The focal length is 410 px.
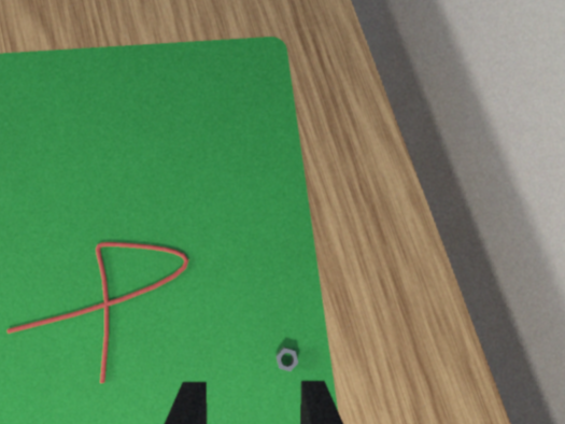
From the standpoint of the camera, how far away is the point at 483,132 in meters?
0.573

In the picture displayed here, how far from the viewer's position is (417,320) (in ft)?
1.428

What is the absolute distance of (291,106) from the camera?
46.0 centimetres

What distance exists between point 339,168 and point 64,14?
36.1 cm

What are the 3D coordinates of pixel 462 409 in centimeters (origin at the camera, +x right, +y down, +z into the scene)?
(17.9, 19.7, 42.5)

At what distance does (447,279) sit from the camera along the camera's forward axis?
44.7 centimetres

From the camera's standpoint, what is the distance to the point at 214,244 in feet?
1.386

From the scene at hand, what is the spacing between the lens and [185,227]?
16.61 inches

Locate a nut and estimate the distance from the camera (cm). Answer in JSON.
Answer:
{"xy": [293, 362], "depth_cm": 40.3}

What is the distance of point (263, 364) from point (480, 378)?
223 millimetres

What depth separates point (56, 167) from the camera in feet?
1.365

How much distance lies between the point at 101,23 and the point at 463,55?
0.470m

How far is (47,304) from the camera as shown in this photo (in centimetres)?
39.2

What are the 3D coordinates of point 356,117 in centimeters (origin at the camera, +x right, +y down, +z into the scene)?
(8.5, -10.8, 46.8)
